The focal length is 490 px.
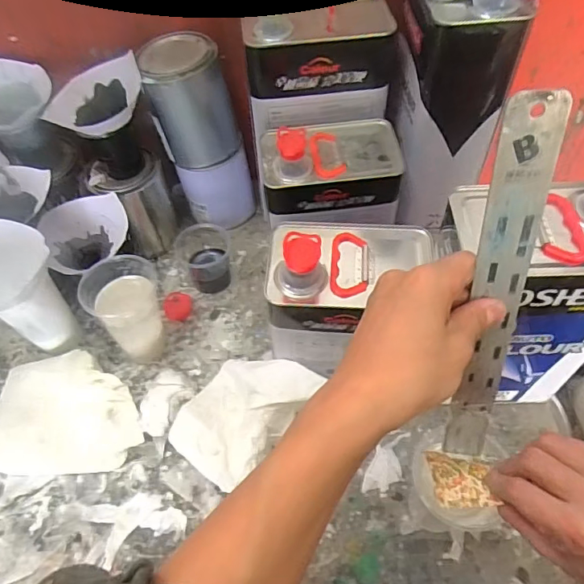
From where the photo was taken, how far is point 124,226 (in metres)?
0.649

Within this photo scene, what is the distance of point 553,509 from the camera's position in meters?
0.304

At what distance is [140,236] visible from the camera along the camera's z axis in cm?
73.2

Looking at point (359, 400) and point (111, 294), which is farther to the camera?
point (111, 294)

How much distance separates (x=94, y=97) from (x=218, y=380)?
399 mm

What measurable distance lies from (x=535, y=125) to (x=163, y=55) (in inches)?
19.56

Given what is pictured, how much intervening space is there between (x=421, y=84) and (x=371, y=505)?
0.477 metres

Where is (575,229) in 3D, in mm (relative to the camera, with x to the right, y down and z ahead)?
(241, -53, 414)

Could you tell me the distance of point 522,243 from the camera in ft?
0.938

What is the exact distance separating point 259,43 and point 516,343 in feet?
1.423

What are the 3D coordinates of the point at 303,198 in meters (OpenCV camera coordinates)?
(0.014, -0.112, 0.580)

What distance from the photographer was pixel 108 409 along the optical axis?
58.0cm

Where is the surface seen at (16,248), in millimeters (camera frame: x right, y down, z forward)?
(-305, -48, 539)

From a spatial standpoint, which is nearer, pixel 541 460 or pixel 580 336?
pixel 541 460

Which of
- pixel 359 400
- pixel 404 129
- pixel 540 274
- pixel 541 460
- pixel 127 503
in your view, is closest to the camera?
pixel 359 400

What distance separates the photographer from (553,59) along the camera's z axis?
0.595 meters

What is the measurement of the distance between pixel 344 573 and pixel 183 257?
0.482 m

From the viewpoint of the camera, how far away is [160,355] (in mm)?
644

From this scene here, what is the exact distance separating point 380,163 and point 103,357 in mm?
440

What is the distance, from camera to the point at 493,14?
49.5 cm

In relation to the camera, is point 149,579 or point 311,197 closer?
point 149,579

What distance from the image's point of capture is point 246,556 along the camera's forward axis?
21.4 cm

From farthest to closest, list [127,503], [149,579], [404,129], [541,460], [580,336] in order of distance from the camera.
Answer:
[404,129] → [127,503] → [580,336] → [541,460] → [149,579]
